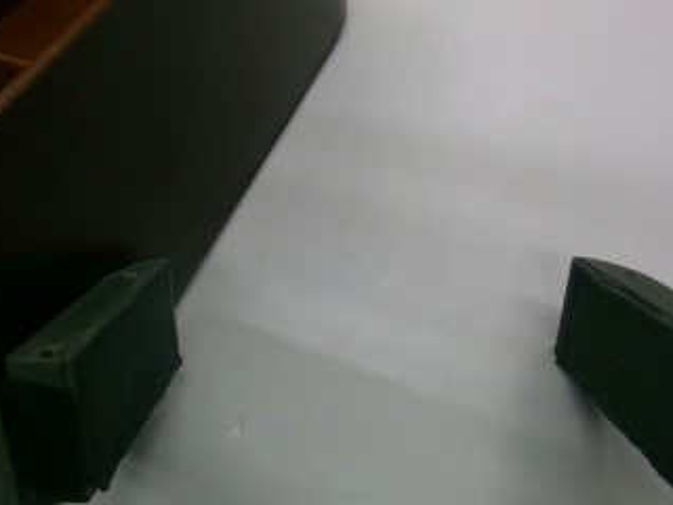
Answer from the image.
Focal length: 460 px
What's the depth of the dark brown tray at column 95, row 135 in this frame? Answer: roughly 0.10 m
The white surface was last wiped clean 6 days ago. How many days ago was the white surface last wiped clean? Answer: 6 days
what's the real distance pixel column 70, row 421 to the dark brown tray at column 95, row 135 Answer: roughly 0.06 m
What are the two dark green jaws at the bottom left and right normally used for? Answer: Gripping and picking up objects
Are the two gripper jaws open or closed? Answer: Open
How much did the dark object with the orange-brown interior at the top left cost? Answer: Can't tell from the photo
